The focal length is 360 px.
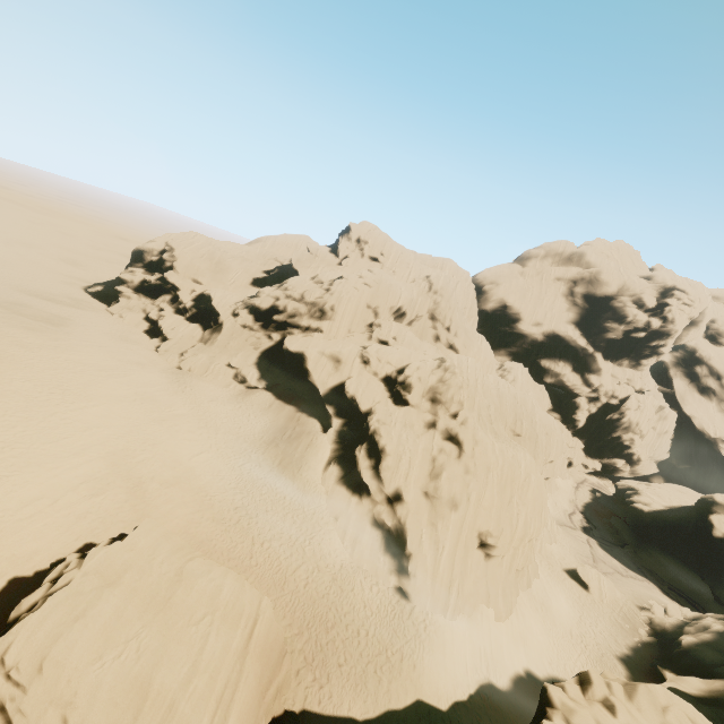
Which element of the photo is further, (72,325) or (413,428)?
(72,325)

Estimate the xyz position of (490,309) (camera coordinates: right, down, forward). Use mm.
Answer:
(25471, -10435, 71812)

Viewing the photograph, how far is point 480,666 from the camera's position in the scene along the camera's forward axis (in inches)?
861

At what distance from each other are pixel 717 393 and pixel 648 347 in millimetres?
22125

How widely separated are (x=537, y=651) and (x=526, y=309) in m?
57.3

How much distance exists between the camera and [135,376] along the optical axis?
35.7m

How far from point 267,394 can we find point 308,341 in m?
8.28

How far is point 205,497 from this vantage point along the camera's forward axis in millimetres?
24984

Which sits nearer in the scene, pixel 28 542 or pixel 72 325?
pixel 28 542

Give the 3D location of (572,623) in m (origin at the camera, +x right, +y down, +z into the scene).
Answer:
(17.87, 22.18, 30.66)

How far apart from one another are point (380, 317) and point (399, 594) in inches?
1396

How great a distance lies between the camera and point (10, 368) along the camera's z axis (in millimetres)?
25828

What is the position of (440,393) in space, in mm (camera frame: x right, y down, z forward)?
(7758, 3070, 35719)

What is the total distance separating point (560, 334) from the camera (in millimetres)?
68875

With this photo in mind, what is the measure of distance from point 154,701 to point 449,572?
1842cm

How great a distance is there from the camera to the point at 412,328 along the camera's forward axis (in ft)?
174

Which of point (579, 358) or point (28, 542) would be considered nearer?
point (28, 542)

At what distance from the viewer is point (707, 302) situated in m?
64.9

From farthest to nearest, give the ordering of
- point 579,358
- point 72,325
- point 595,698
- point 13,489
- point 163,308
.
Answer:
point 579,358
point 163,308
point 72,325
point 13,489
point 595,698

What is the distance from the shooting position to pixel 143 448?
25.6m

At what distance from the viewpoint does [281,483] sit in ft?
95.8

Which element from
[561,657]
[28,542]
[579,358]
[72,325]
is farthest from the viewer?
[579,358]

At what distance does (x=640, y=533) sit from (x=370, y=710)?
4636cm
